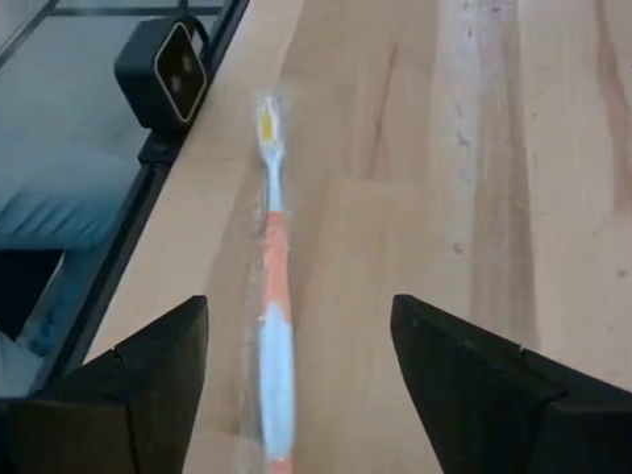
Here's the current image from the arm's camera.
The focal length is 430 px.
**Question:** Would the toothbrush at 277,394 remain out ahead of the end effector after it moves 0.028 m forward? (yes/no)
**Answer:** Yes

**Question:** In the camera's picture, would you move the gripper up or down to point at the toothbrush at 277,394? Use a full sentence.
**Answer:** To aim directly at the toothbrush at 277,394, the end effector must shift, in its own camera frame, down.

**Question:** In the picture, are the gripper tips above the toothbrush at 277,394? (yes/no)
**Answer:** Yes.

